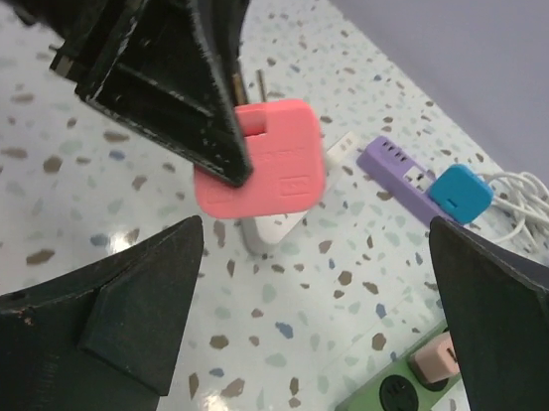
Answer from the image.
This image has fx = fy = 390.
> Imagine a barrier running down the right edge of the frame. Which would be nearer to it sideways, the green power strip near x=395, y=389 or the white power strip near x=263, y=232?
The green power strip
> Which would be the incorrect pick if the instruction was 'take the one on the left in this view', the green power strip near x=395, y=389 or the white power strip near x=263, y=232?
The green power strip
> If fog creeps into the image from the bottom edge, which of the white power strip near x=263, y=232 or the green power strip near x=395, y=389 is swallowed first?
The green power strip
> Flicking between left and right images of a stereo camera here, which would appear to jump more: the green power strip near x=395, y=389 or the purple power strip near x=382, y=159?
The green power strip
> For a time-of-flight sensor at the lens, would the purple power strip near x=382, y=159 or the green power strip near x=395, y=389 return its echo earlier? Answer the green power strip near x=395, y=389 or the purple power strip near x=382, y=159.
The green power strip
